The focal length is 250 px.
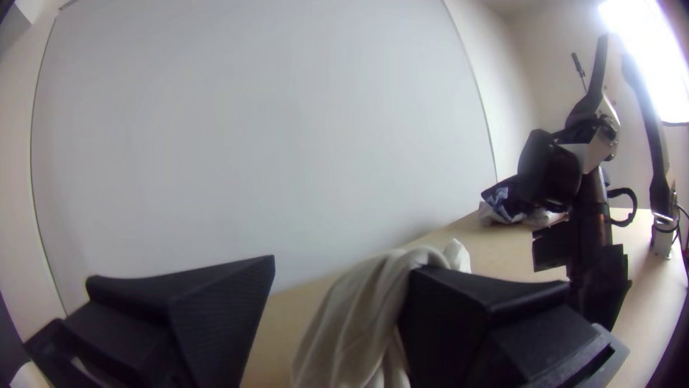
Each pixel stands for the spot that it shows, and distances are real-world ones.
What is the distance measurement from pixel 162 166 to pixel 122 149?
0.463 ft

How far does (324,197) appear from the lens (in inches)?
27.37

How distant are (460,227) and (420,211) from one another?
0.621ft

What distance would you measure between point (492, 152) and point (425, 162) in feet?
1.70

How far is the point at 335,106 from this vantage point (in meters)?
0.70

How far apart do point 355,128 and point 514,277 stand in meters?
0.59

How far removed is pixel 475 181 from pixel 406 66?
1.896 feet

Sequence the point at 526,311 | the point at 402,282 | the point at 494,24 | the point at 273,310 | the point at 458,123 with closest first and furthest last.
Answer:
the point at 526,311, the point at 402,282, the point at 273,310, the point at 458,123, the point at 494,24

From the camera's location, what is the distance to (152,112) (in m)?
0.51

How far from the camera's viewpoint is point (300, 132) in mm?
663

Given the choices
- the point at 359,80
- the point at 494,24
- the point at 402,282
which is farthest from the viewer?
the point at 494,24

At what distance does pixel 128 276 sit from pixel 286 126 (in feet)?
2.03

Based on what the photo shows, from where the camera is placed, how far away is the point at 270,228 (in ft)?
2.10

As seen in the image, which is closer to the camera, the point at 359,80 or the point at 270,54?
the point at 270,54

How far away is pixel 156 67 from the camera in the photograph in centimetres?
50.2

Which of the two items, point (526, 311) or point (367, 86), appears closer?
point (526, 311)

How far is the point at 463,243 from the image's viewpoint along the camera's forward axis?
1.779 ft

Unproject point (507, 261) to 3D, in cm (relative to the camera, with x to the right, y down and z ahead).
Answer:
(35.8, 12.6, 38.7)

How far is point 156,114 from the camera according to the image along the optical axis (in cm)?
51.7

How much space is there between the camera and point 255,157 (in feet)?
2.04

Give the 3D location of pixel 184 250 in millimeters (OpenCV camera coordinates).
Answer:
(-369, 133, 554)

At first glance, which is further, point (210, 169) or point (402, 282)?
point (210, 169)

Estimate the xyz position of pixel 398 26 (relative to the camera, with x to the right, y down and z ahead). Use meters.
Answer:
(0.288, -0.690, 0.792)
